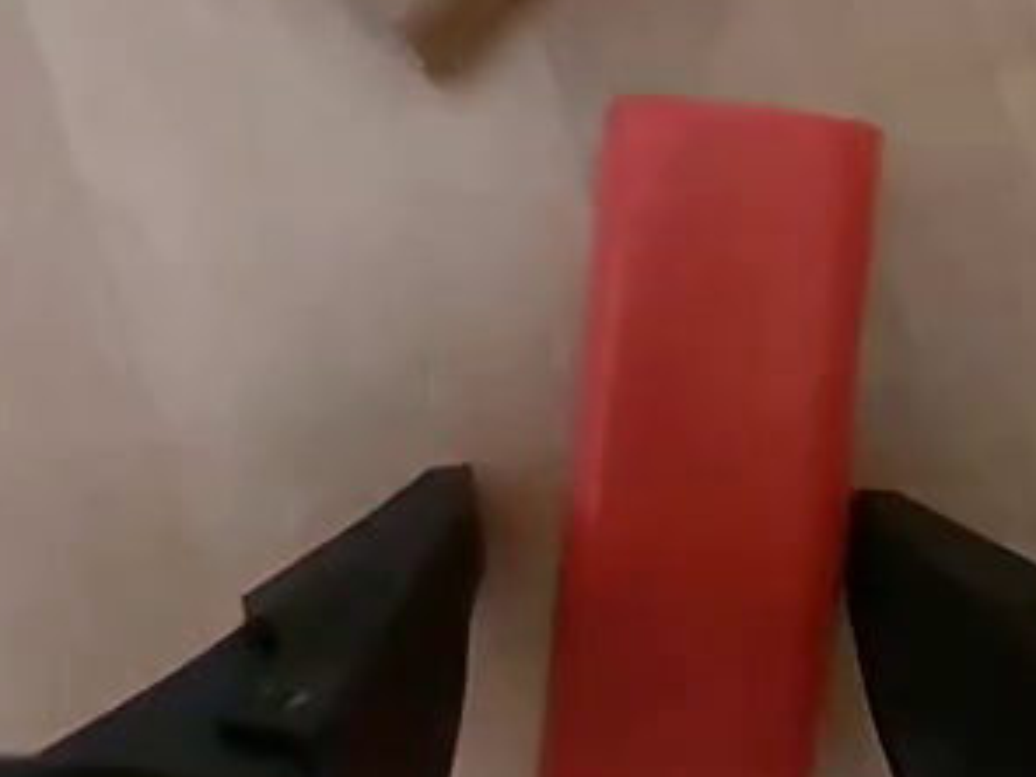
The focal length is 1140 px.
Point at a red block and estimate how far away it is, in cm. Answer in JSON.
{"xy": [733, 180], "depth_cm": 9.0}
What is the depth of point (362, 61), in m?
0.106
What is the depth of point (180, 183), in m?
0.106
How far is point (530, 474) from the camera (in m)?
0.106
